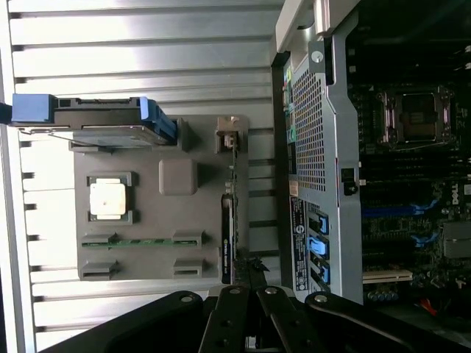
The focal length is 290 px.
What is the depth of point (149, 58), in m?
0.367
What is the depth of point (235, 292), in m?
0.107
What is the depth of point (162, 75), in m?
0.369
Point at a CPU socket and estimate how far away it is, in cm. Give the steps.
Location: (416, 113)
Edge pixels: (382, 119), (449, 116)
Span in pixels = √((449 − 382)² + (119 − 116)²) = 67 px
Real span ≈ 8.5 cm
Depth = focal length × real span / span in pixels = 290 × 8.5 / 67 = 36.8 cm
